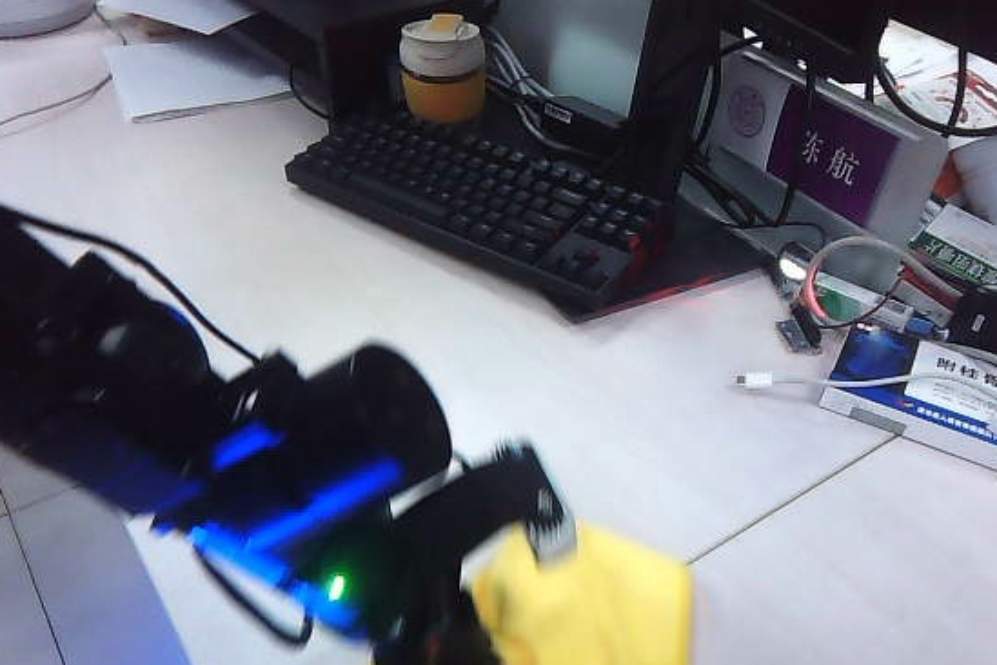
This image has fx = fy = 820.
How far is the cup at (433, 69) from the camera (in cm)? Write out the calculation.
Physical span ≈ 8.1 cm
Edge pixels: (402, 69), (483, 69)
Span in the image = 483 - 402 = 81 px
Depth = focal length * physical span / span in the image = 820 * 8.1 / 81 = 82.0 cm
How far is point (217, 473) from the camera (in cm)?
30.9
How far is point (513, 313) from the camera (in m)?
0.704
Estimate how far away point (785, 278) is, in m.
0.742
